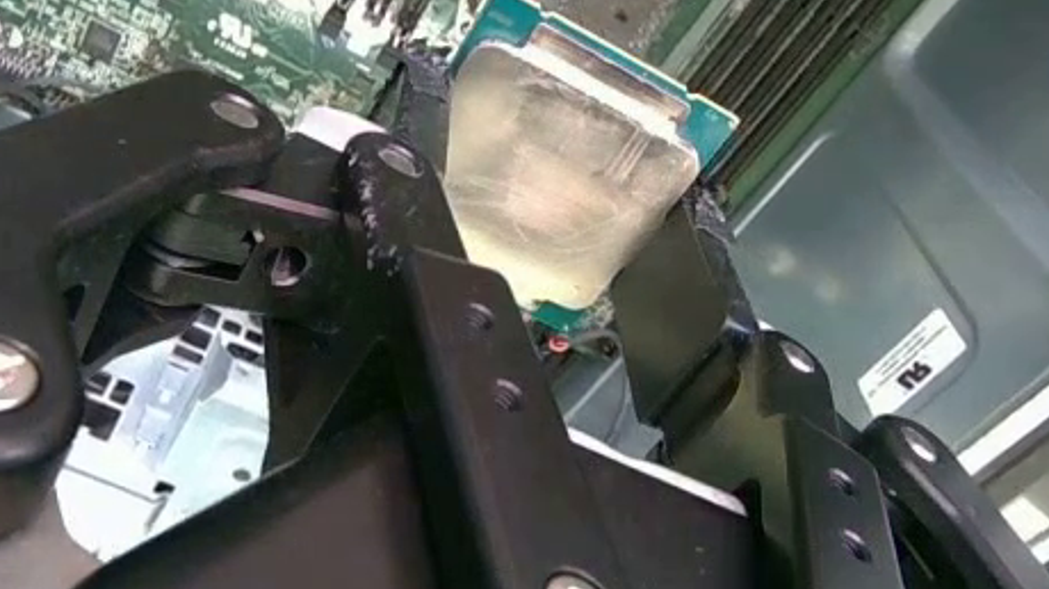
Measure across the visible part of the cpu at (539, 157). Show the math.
Actual size: about 4.0 cm
Edge pixels: (450, 103), (655, 227)
Size in the image = sqrt((655 - 450)^2 + (227 - 103)^2) = 240 px
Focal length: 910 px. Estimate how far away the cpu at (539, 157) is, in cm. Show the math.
Depth = focal length * actual size / size in the image = 910 * 4.0 / 240 = 15.2 cm
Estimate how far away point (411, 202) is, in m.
0.11
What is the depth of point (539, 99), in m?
0.14
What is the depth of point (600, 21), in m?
0.29
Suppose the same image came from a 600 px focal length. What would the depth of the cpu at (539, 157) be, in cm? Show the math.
Depth = focal length * actual size / size in the image = 600 * 4.0 / 240 = 10.0 cm
